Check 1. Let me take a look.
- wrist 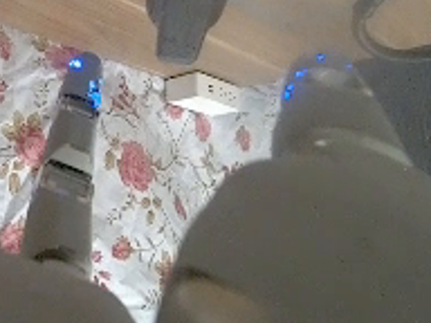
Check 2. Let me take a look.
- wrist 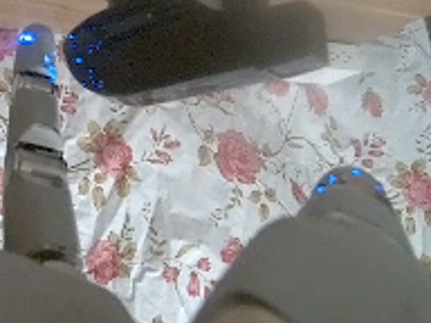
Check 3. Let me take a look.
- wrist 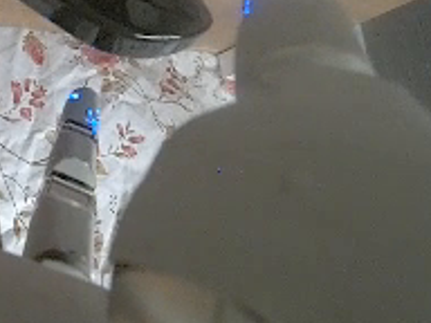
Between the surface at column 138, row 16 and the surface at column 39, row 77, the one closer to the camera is the surface at column 138, row 16.
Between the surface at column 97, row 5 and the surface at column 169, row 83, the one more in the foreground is the surface at column 97, row 5.
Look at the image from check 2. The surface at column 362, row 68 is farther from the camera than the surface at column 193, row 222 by 286 mm.
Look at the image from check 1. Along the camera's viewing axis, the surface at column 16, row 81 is 668 mm out.
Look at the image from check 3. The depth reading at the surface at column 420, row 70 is 2074 mm.
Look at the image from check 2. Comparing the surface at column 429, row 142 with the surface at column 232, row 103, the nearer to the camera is the surface at column 232, row 103.
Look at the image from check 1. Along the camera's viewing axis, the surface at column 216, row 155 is 1071 mm out.
